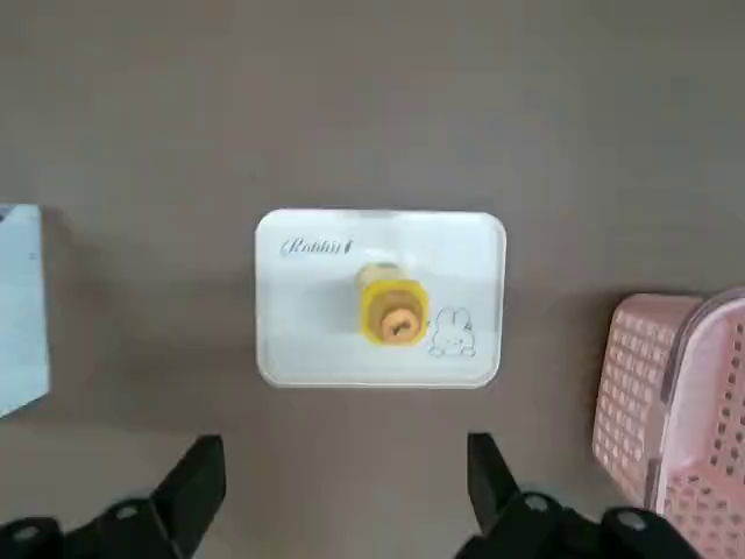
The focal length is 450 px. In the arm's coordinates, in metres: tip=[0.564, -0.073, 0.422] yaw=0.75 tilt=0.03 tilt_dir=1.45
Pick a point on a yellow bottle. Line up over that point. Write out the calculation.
Yellow bottle: at (394, 302)
Where the gripper would land: (359, 315)
Gap right in the picture ≈ 0.029 m
Gap up in the picture ≈ 0.015 m
Picture right, in the arm's axes = (cos(yaw), sin(yaw)) = (cos(0.75), sin(0.75)) = (0.732, 0.682)
Picture up, in the arm's axes = (-sin(yaw), cos(yaw)) = (-0.682, 0.732)
Move = gap right × picture right + gap up × picture up = 0.029 × (0.732, 0.682) + 0.015 × (-0.682, 0.732) = (0.011, 0.031) m
Target = tip + move = (0.564, -0.073) + (0.011, 0.031) = (0.575, -0.042) m
Distance to move = √(0.011² + 0.031²) = 0.033 m
Already lined up (within 0.02 m)? 0.033 ≥ 0.02, so no
